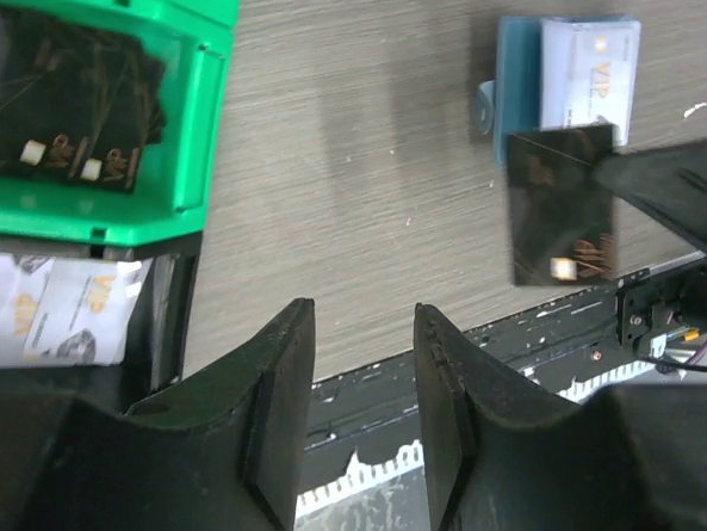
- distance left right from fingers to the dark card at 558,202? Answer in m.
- The left/right gap between the gripper fingers and the dark card at 558,202 measures 0.099 m right.
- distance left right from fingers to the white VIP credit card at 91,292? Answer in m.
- The left/right gap between the gripper fingers and the white VIP credit card at 91,292 measures 0.180 m left.
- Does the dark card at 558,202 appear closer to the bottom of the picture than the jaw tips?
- No.
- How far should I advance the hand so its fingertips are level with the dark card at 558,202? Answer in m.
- For the fingertips to be even with the dark card at 558,202, the arm must advance 0.106 m.
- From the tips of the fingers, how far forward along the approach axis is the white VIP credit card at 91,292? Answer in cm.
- For the fingertips to be even with the white VIP credit card at 91,292, the arm must advance 11.0 cm.
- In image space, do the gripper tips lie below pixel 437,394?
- No.
